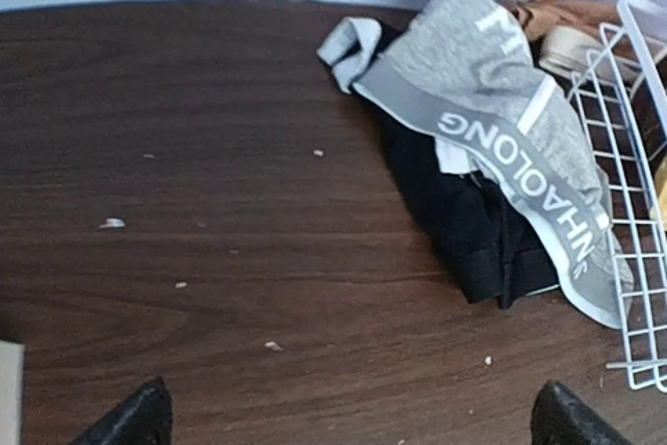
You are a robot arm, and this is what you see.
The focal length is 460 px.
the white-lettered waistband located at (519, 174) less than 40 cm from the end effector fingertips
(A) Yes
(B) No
A
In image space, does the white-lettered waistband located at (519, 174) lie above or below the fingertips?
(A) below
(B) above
B
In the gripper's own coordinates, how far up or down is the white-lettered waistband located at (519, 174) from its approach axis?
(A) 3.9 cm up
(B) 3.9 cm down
B
